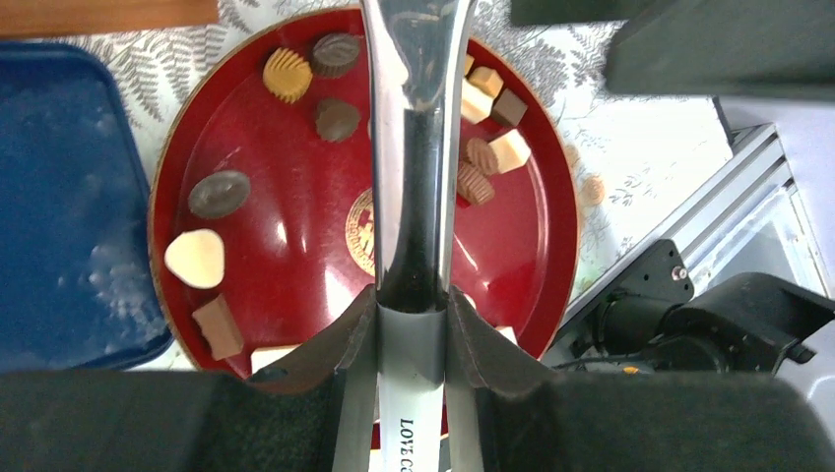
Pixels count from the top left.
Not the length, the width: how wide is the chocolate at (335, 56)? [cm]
Best guess: 3.2 centimeters.

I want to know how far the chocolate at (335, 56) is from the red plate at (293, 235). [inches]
I get 4.8 inches.

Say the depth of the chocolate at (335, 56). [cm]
Somewhere near 27.8 centimeters.

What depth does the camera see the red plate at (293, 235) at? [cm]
The red plate at (293, 235) sits about 28.3 centimeters away.

